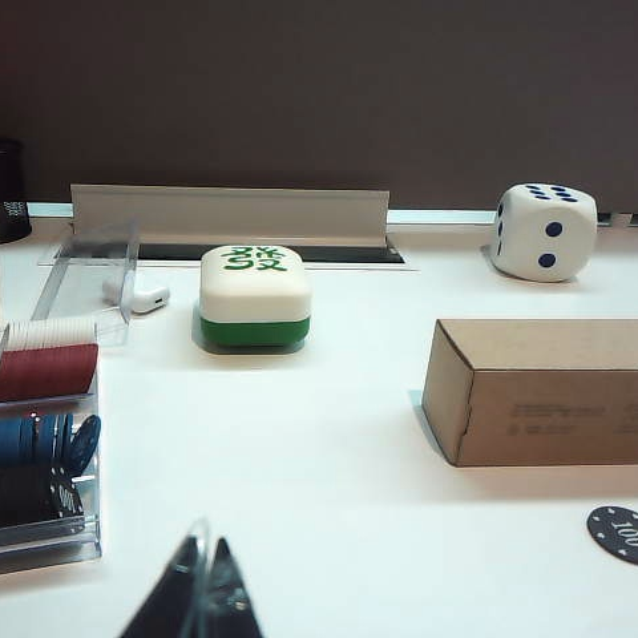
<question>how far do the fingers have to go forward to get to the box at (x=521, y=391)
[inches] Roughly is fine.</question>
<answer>It's 8in.</answer>
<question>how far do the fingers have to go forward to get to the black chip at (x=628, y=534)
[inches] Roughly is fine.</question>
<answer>It's 6in.</answer>
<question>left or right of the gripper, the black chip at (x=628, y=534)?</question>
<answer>Right, no doubt.</answer>
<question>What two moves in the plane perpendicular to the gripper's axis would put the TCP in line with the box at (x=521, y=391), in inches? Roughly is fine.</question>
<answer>In the gripper frame, pointing the fingers straight at the box at (x=521, y=391) calls for a shift of 6in right and 5in down.</answer>
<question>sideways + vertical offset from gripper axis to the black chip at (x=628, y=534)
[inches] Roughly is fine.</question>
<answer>It's 8in right and 7in down in the gripper's frame.</answer>
